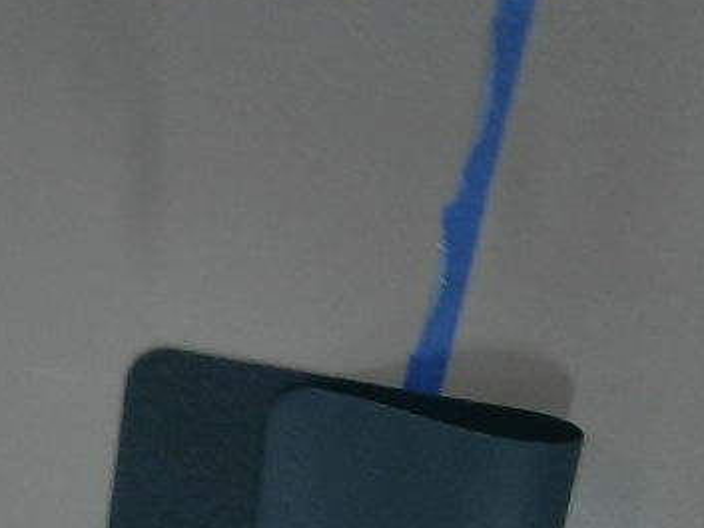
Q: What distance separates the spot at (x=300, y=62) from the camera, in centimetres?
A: 22.2
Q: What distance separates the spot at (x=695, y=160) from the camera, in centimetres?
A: 21.8
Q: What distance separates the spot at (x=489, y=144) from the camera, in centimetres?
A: 22.1
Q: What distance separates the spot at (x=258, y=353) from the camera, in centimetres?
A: 23.6
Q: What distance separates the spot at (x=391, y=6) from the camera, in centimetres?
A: 21.8
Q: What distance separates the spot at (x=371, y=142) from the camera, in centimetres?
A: 22.3
